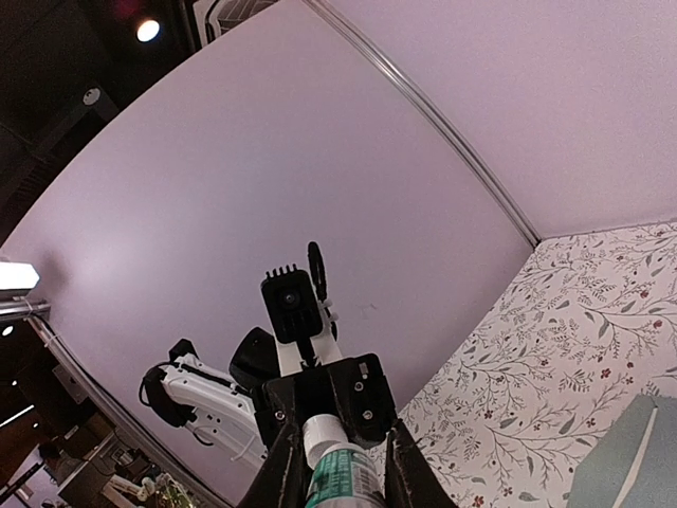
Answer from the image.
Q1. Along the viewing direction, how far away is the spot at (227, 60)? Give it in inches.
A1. 29.6

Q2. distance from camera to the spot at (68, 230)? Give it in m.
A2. 0.651

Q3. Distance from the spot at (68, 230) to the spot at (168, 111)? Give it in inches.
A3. 14.0

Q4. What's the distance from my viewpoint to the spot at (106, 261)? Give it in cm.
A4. 67.0

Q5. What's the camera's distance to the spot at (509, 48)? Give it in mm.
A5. 538

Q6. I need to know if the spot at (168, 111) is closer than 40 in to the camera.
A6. yes

